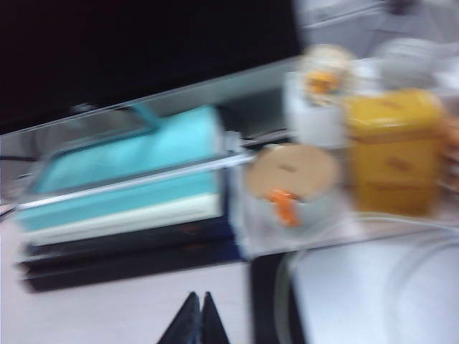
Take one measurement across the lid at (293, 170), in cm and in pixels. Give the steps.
Physical size ~ 10.6 cm
Edges: (247, 170), (337, 171)
Apparent size = sqrt((337 - 247)**2 + (171 - 170)**2) = 90 px
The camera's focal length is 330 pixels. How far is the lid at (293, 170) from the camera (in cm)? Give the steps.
Depth = focal length * physical size / apparent size = 330 * 10.6 / 90 = 38.9 cm
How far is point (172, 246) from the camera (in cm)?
40.4
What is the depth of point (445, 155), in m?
0.327
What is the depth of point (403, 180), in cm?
35.3
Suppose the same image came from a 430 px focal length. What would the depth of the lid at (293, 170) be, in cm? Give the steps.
Depth = focal length * physical size / apparent size = 430 * 10.6 / 90 = 50.6 cm
